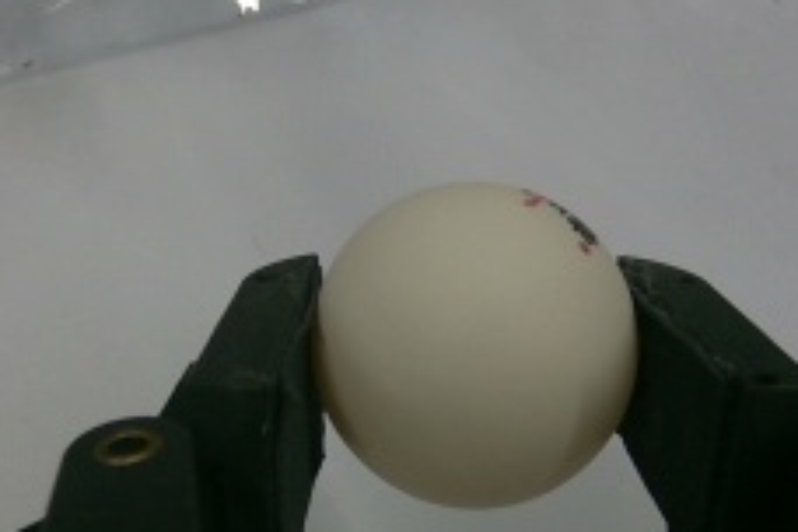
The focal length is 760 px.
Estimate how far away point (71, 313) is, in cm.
18.0
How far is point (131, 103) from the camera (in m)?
0.22
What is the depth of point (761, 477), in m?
0.07
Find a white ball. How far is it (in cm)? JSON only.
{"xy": [474, 348], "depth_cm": 7.2}
